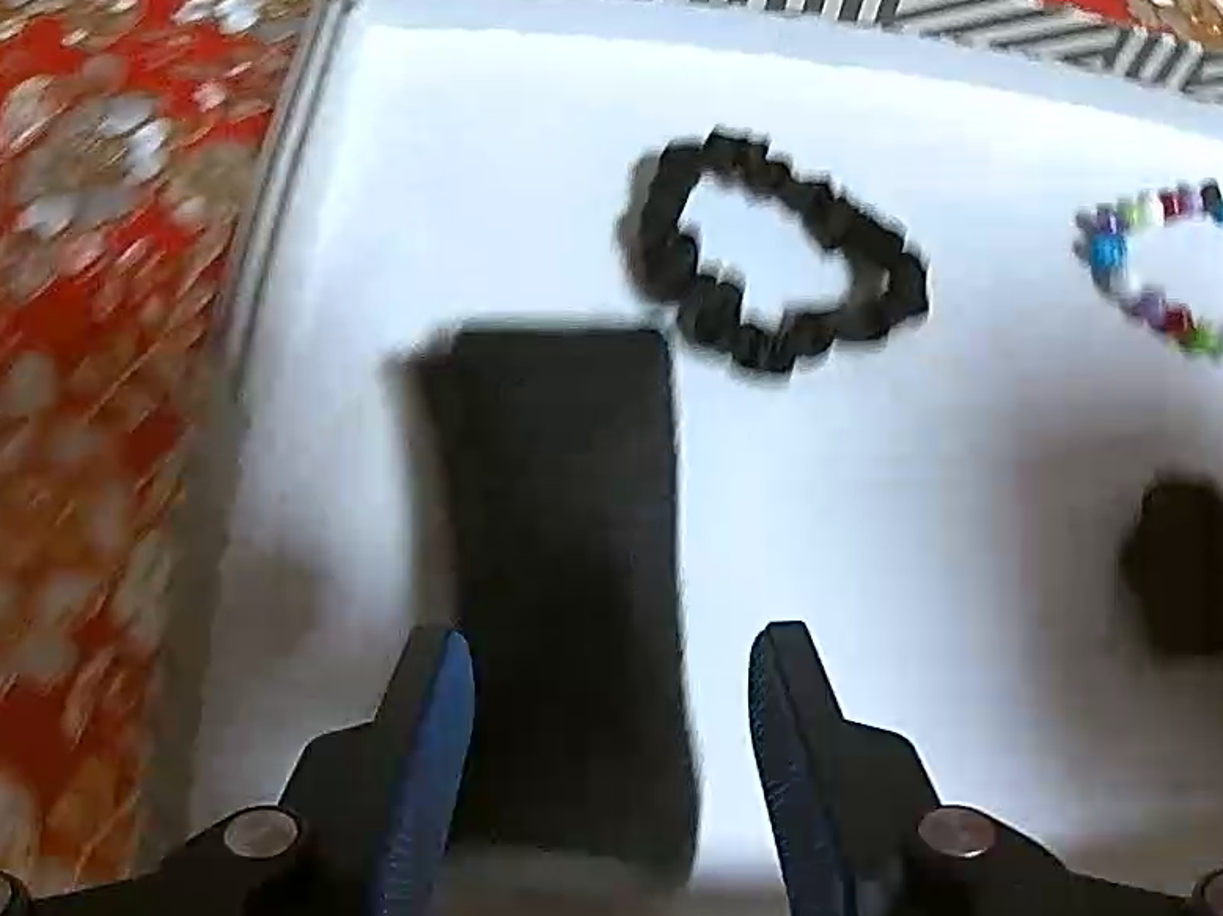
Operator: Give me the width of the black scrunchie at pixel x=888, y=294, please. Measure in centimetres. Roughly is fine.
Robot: 7
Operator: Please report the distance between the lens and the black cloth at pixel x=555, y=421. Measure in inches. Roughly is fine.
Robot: 7
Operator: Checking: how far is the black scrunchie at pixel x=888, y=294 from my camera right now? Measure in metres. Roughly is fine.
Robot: 0.22
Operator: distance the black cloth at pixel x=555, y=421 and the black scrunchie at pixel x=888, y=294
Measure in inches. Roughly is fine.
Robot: 3
